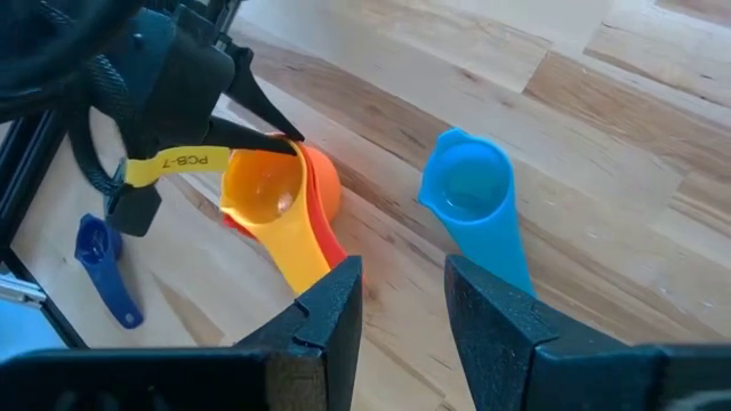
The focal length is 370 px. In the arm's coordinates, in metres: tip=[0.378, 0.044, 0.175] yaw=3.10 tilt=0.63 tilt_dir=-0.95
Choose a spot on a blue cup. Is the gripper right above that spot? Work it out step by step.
Blue cup: at (468, 184)
Spot straight below the gripper: (488, 260)
Gap right in the image: about -0.009 m
Gap up in the image: about 0.054 m
Image right, in the arm's axes = (cos(yaw), sin(yaw)) = (cos(3.10), sin(3.10)) = (-0.999, 0.042)
Image up, in the arm's axes = (-sin(yaw), cos(yaw)) = (-0.042, -0.999)
Move = gap right * image right + gap up * image up = -0.009 * (-0.999, 0.042) + 0.054 * (-0.042, -0.999) = (0.007, -0.054) m
New position = tip + move = (0.378, 0.044) + (0.007, -0.054) = (0.385, -0.010) m
Length of the move = sqrt(0.007^2 + (-0.054)^2) = 0.054 m
Lined up (within 0.02 m)? 0.054 >= 0.02, so no
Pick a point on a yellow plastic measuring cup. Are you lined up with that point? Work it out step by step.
Yellow plastic measuring cup: at (265, 176)
Spot straight below the gripper: (488, 260)
Gap right in the image: about -0.158 m
Gap up in the image: about 0.063 m
Image right, in the arm's axes = (cos(yaw), sin(yaw)) = (cos(3.10), sin(3.10)) = (-0.999, 0.042)
Image up, in the arm's axes = (-sin(yaw), cos(yaw)) = (-0.042, -0.999)
Move = gap right * image right + gap up * image up = -0.158 * (-0.999, 0.042) + 0.063 * (-0.042, -0.999) = (0.155, -0.070) m
New position = tip + move = (0.378, 0.044) + (0.155, -0.070) = (0.533, -0.026) m
Length of the move = sqrt(0.155^2 + (-0.070)^2) = 0.170 m
Lined up (within 0.02 m)? 0.170 >= 0.02, so no
